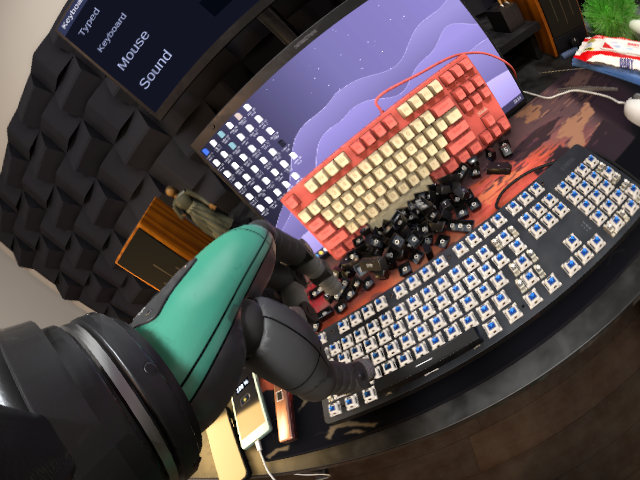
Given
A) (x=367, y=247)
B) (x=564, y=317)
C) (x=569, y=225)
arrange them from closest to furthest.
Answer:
(x=564, y=317) → (x=569, y=225) → (x=367, y=247)

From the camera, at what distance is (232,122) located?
1.277ft

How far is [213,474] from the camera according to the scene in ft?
1.150

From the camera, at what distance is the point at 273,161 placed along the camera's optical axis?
415mm

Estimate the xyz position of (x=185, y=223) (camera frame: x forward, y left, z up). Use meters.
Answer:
(0.613, 0.312, 0.038)

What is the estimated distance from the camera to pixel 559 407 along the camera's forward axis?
1.783 ft

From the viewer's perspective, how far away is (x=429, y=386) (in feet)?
0.818

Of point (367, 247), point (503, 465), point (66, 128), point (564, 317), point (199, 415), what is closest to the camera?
point (199, 415)

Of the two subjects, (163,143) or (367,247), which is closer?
(367,247)

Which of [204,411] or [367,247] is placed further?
[367,247]

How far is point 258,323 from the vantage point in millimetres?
94

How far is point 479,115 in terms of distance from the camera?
347 millimetres

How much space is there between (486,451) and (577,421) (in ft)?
1.012

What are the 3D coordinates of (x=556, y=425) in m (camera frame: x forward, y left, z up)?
(0.516, -0.711, -0.558)

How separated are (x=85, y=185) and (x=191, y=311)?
40.26 inches

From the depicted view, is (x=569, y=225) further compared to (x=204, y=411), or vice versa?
(x=569, y=225)

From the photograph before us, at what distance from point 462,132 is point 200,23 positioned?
0.444m

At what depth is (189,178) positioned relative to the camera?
2.599ft

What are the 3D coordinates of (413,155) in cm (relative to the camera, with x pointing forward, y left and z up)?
(37.8, -13.2, 12.0)

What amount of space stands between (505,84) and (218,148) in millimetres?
469

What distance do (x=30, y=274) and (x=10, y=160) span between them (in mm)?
668

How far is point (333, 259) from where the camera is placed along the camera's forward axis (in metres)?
0.476

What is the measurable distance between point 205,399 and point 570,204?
345 millimetres
